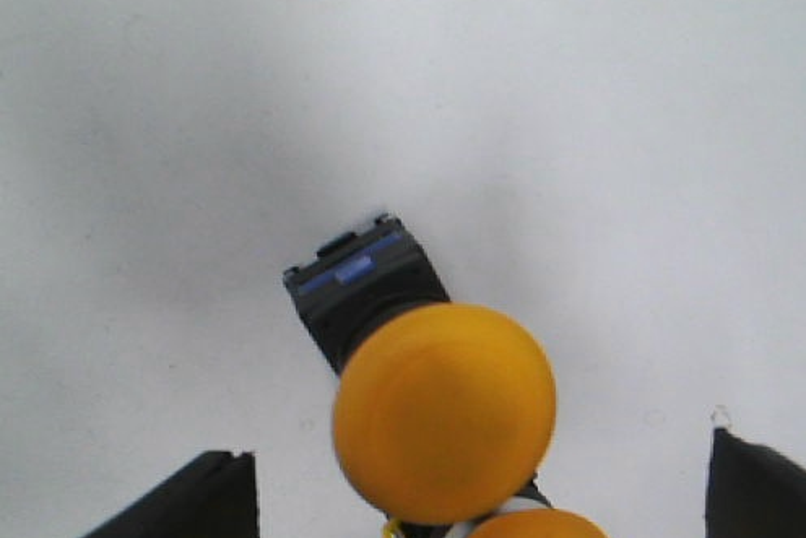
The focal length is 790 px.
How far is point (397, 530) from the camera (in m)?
0.181
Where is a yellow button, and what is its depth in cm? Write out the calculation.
Pixel: (446, 400)
Edge pixels: (333, 414), (553, 414)
Apparent size = 553 - 333 = 220 px
Real size ≈ 3.7 cm
Depth = focal length * real size / apparent size = 790 * 3.7 / 220 = 13.3 cm
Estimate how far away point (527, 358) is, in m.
0.133
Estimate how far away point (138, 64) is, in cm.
16.9
